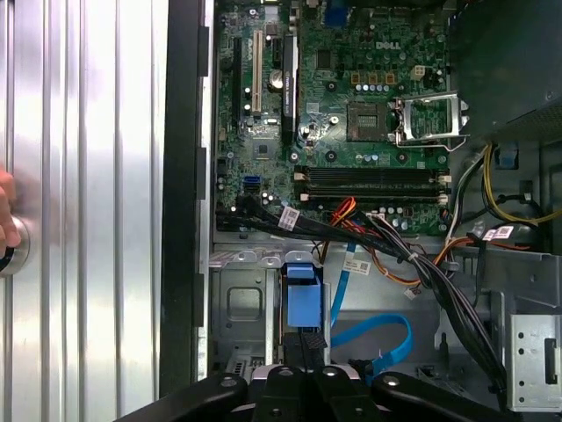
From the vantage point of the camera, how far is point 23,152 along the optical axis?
388 mm

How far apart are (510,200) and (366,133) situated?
0.179 m

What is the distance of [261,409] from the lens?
0.090 m

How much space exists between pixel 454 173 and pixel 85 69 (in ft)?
1.417

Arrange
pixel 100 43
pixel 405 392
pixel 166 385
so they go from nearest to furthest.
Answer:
pixel 405 392
pixel 166 385
pixel 100 43

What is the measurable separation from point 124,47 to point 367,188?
316 millimetres

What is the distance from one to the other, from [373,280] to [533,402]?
0.180 meters

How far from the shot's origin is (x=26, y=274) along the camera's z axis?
383mm

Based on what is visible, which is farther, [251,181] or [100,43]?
[100,43]

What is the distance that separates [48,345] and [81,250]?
0.110 m

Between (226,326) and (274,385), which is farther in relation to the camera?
(226,326)

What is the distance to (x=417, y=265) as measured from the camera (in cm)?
30.1

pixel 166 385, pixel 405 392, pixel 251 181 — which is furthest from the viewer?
pixel 251 181

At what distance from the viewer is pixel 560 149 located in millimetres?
368

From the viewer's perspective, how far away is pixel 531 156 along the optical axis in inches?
15.26

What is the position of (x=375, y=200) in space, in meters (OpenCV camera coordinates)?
(0.101, -0.015, 0.366)

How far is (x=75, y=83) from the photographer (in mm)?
391

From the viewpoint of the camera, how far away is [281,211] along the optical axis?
371 mm

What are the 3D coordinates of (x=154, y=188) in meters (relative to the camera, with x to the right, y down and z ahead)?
(-0.140, -0.029, 0.390)

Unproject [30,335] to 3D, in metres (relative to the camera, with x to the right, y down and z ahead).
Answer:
(-0.275, 0.133, 0.381)

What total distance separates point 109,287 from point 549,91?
441 mm

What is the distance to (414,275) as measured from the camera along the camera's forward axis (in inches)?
14.94

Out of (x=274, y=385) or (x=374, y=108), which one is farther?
(x=374, y=108)
